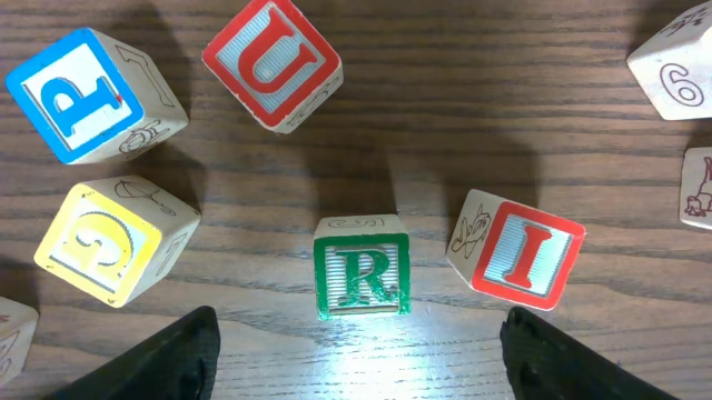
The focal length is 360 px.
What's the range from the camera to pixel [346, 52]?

Approx. 0.131 m.

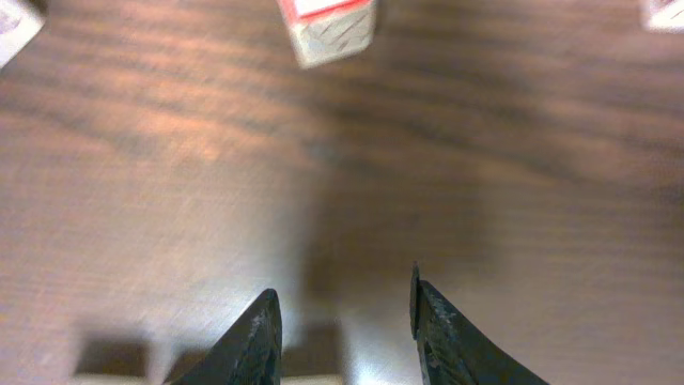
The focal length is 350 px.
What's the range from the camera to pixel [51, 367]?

Approx. 0.135 m.

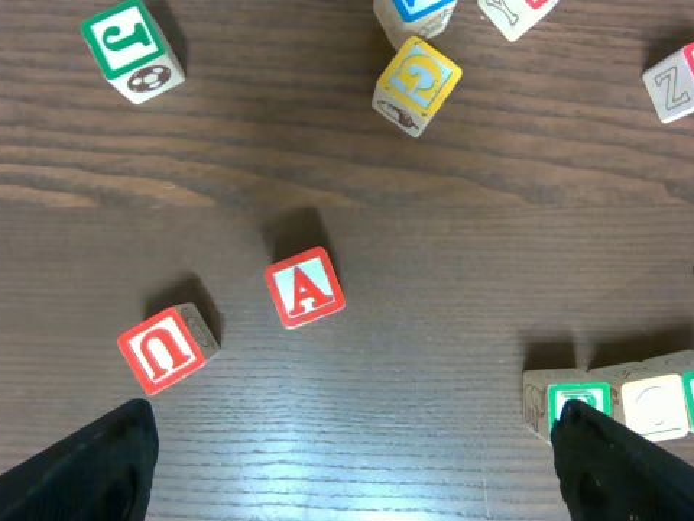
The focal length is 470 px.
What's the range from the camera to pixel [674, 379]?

Approx. 0.217 m.

